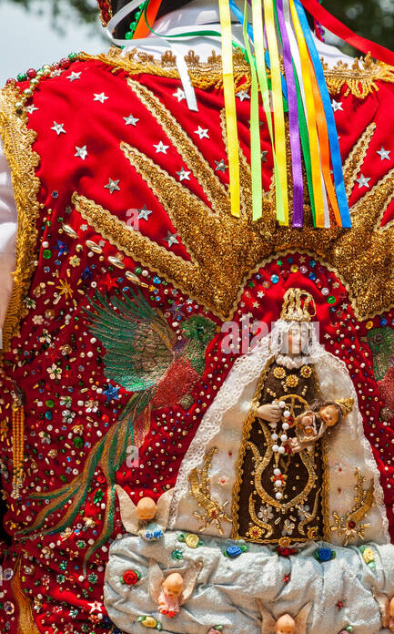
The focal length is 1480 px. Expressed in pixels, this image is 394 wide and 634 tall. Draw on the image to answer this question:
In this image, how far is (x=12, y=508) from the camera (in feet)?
7.03

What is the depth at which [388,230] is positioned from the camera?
216cm

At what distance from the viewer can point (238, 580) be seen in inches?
80.2

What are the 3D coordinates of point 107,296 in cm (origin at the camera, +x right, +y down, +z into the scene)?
(-12, -3, 208)

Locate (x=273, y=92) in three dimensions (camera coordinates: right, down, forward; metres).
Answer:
(0.11, -0.33, 2.20)

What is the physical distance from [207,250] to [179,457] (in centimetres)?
29

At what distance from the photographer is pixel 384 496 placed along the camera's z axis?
212cm

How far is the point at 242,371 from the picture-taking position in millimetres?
2072

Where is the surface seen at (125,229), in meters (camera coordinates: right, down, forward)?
(-0.10, -0.12, 2.08)

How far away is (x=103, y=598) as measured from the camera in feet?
6.75

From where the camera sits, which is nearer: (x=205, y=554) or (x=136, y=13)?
(x=205, y=554)

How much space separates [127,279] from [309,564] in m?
0.47

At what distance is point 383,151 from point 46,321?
0.56m

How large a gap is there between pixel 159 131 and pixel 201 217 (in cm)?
14

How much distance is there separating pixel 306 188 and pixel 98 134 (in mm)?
304

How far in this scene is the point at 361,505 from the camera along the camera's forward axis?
210 centimetres

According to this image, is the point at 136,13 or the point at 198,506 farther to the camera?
the point at 136,13

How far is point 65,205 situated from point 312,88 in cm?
42

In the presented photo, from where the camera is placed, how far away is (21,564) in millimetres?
2127

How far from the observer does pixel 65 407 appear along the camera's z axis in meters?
2.09
